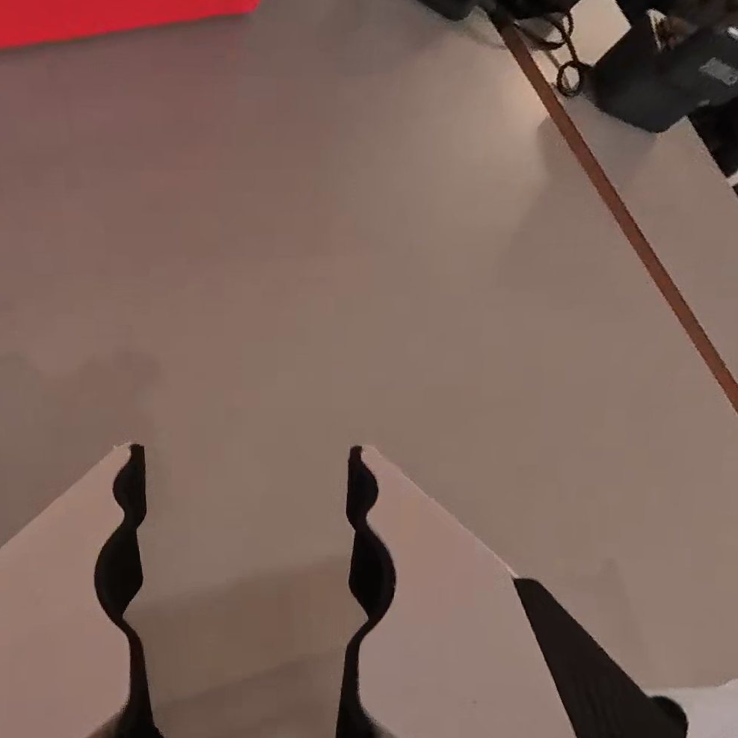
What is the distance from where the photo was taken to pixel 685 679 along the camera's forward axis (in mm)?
367

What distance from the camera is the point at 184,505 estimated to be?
247 mm

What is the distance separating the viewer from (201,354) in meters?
0.286

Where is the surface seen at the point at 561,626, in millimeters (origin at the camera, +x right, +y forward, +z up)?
(26, 85, -37)

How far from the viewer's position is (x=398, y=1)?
19.27 inches

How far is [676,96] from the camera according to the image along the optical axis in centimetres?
56.5

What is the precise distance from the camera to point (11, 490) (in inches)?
8.29

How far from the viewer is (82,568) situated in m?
0.083

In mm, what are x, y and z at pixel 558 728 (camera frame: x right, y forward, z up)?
(22, 68, -43)

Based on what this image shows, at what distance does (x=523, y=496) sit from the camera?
1.179 feet

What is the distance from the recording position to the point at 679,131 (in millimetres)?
631
